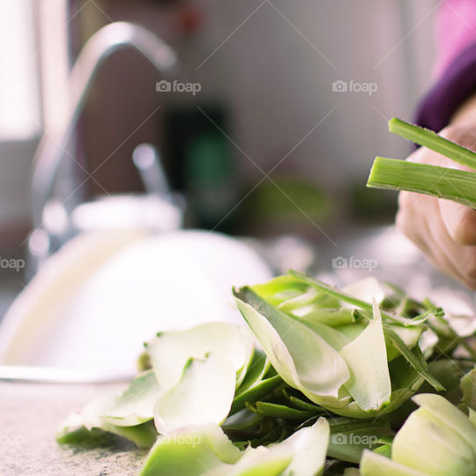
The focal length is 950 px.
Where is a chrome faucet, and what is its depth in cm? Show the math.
Location: (68, 126)
Edges: (29, 276), (130, 24)
Span in the image = √((130 - 29)² + (276 - 24)²) = 271 px
True span ≈ 27.7 cm
Distance = focal length × true span / span in the image = 950 × 27.7 / 271 = 97.1 cm
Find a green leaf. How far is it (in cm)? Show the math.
Location: (294, 349)
Edges: (235, 290), (338, 399)
Span in the image = √((338 - 235)² + (399 - 290)²) = 150 px
True span ≈ 6.7 cm
Distance = focal length × true span / span in the image = 950 × 6.7 / 150 = 42.4 cm
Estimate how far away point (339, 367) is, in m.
0.423
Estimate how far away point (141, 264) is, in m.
0.738
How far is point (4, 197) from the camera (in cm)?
127.4
